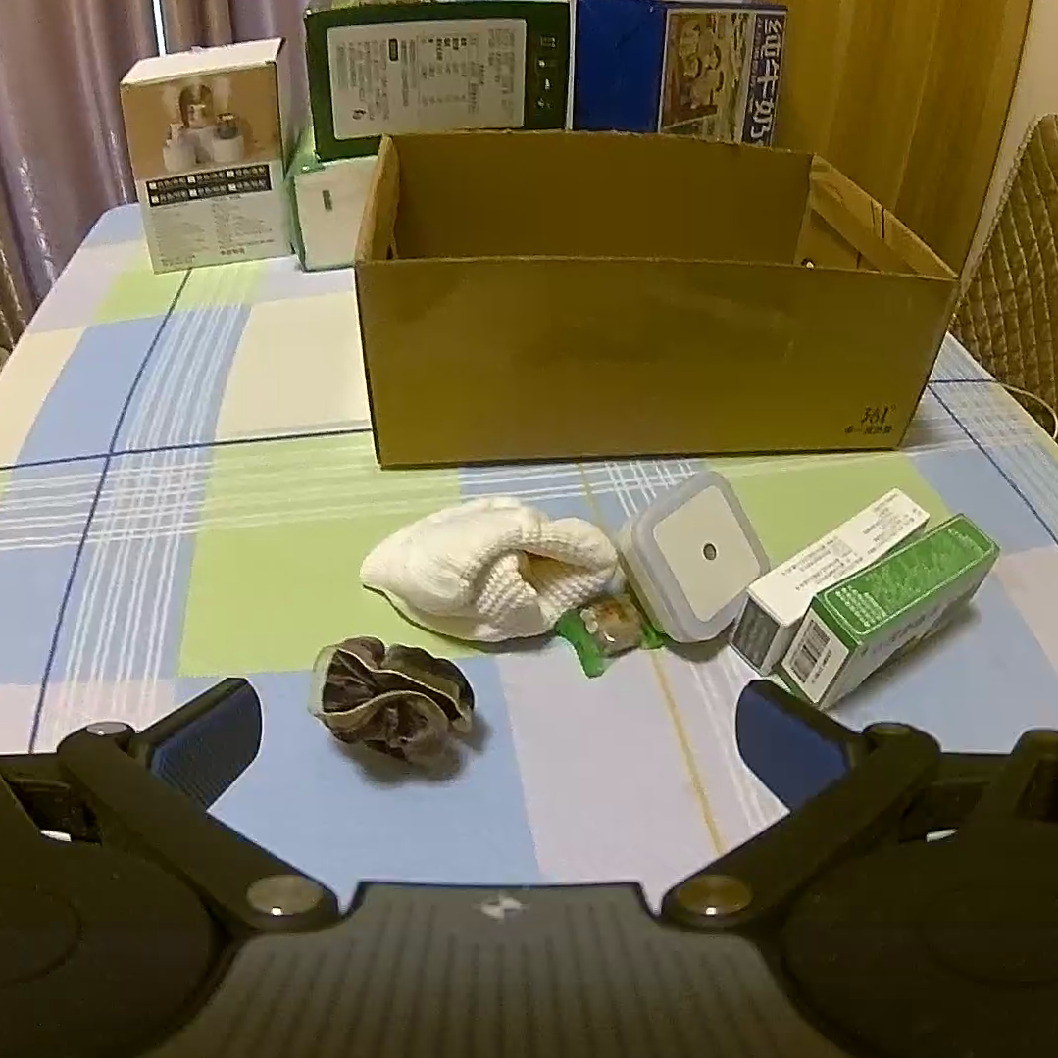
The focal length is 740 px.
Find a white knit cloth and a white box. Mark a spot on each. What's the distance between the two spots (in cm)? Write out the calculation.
White knit cloth: at (489, 569), depth ≈ 30.0 cm
White box: at (206, 122), depth ≈ 49.0 cm
Offset in the image plane ≈ 40.7 cm
Depth offset = 49.0 - 30.0 = 19.0 cm
Straight-line distance = √(offset in the image plane² + depth offset²) = √(40.7² + 19.0²) = 44.9 cm
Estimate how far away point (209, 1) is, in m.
1.087
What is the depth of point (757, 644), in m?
0.309
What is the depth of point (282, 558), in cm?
36.0
